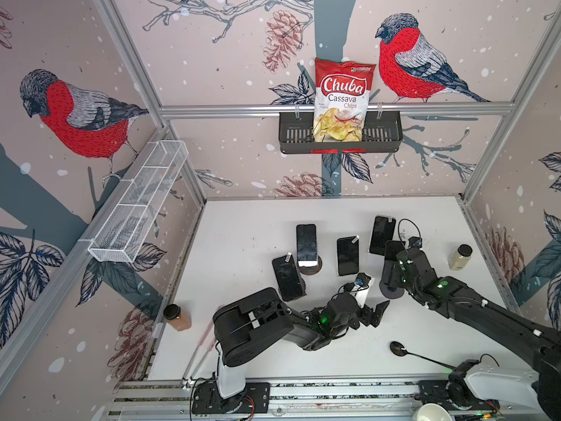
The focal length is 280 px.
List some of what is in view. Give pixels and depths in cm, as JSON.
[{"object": "black phone", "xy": [380, 238], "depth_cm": 97.6}, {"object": "brown jar with black lid", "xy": [172, 312], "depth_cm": 80.3}, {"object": "black phone on wooden stand", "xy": [306, 234], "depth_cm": 96.1}, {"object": "red Chuba cassava chips bag", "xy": [342, 89], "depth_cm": 84.4}, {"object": "spice jar with black lid", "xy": [460, 257], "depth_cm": 93.7}, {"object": "round wooden phone stand", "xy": [308, 267], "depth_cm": 95.8}]
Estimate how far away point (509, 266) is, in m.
1.00
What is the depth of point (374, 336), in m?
0.85
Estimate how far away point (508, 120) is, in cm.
96.9
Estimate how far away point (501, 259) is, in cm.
104.9
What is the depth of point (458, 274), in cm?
99.1
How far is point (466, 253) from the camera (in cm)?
93.3
